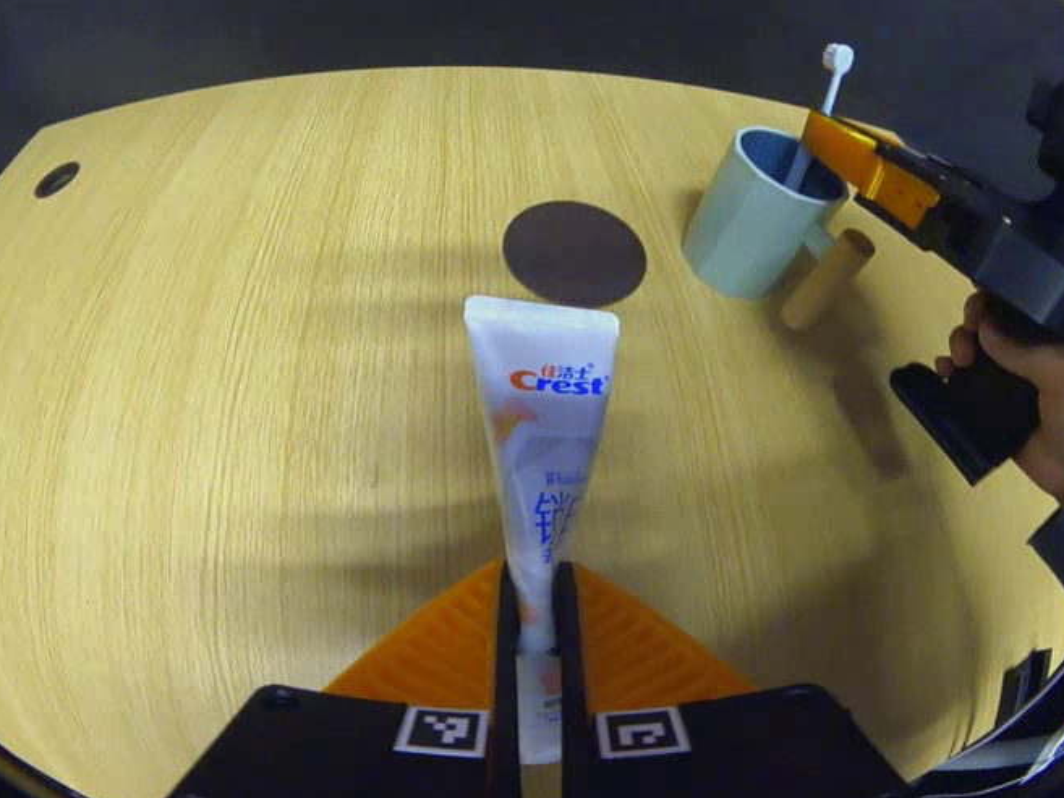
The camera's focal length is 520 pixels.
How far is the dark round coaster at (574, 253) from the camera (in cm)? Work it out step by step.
True size ≈ 10.0 cm
Edge pixels: (502, 242), (646, 264)
Apparent size = √((646 − 502)² + (264 − 242)²) = 146 px
Distance from the camera = focal length × true size / apparent size = 520 × 10.0 / 146 = 35.6 cm
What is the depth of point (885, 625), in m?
0.227
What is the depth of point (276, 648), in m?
0.187
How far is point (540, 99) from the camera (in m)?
0.454
